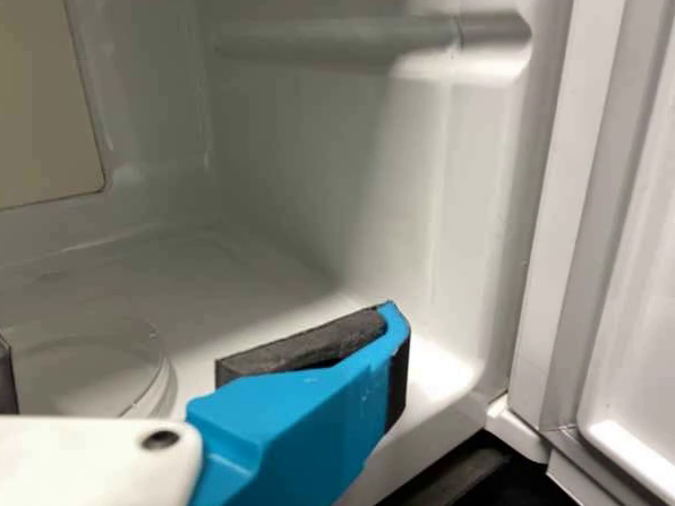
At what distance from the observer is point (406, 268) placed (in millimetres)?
237

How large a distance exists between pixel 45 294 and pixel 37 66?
0.423 ft

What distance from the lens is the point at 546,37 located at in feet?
0.54

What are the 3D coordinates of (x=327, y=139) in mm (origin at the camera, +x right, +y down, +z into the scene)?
(-5, -58, 259)

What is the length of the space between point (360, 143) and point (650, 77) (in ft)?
0.40

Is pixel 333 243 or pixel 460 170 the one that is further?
pixel 333 243

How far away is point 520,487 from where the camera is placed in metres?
0.23

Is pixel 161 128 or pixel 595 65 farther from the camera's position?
pixel 161 128

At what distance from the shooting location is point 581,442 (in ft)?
0.63

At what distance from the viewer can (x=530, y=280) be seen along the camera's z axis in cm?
19.7

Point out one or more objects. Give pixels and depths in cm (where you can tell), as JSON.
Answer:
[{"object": "clear petri dish", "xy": [82, 367]}, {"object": "chamber floor", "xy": [263, 282], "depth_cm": 29.3}]

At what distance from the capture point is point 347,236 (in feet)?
0.88

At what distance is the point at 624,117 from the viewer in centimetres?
15.3

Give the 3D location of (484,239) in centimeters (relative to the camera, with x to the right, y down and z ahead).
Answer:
(5.6, -0.5, 19.7)

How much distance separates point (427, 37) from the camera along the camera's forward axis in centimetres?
19.4

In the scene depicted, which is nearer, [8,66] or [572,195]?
[572,195]

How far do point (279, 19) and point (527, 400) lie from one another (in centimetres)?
21.8
